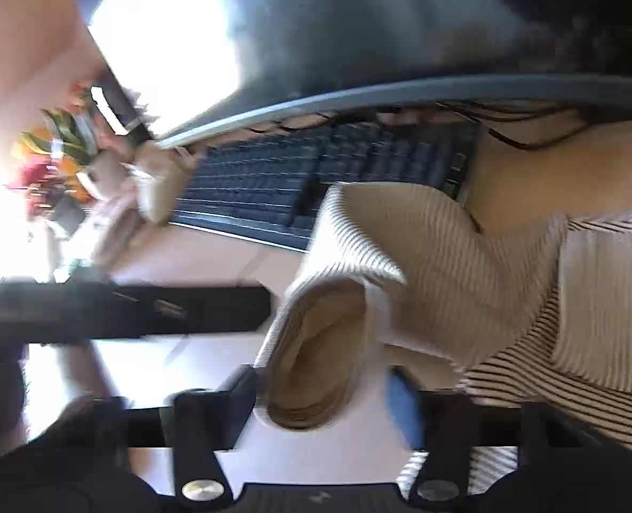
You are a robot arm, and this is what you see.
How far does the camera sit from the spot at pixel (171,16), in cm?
About 36.7cm from the camera.

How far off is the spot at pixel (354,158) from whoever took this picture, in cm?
Maybe 33.9cm.

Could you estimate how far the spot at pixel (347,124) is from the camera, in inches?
Maybe 14.7in.

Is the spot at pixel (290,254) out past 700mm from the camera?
no

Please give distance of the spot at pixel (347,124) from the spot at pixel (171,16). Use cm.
I get 23.8cm.

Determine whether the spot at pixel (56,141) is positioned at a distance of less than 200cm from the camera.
yes

